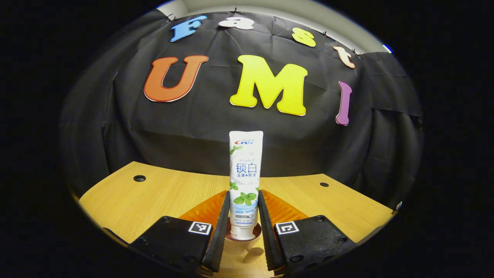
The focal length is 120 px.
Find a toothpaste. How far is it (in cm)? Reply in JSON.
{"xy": [244, 181], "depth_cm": 11.2}
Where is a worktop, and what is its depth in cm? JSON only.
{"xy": [162, 193], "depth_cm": 28.7}
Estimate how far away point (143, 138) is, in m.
0.410
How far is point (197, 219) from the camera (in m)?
0.072
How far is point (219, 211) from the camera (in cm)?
9.0
